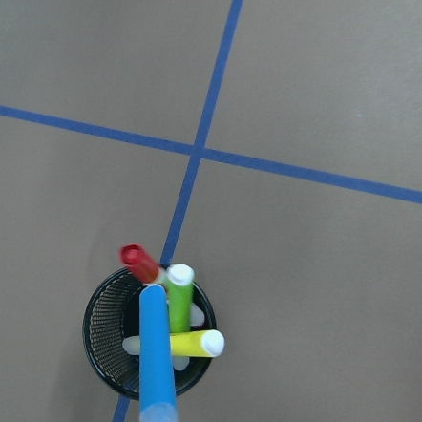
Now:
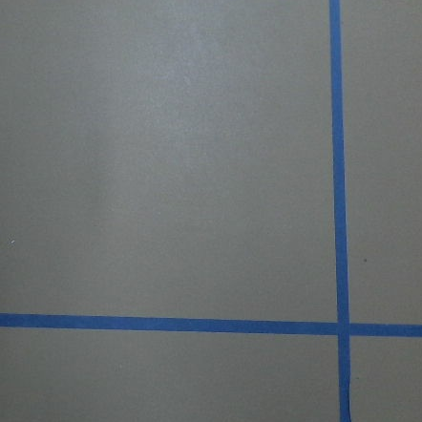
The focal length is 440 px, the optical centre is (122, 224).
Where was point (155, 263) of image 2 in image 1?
out of view
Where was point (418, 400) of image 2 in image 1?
out of view
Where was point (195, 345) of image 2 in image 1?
out of view
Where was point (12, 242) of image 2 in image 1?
[358, 115]
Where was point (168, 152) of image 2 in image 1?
out of view
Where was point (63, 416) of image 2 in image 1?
[383, 276]
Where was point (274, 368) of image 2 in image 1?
out of view
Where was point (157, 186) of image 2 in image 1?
out of view
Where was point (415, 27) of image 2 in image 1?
out of view
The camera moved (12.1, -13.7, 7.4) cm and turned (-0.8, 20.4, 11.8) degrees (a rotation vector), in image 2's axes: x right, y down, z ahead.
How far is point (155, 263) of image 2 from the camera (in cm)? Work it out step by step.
Match in image 1: out of view, so can't triangulate
Depth ~ 35.0 cm
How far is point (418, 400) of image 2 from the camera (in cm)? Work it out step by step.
Match in image 1: out of view, so can't triangulate
Depth ~ 35.4 cm
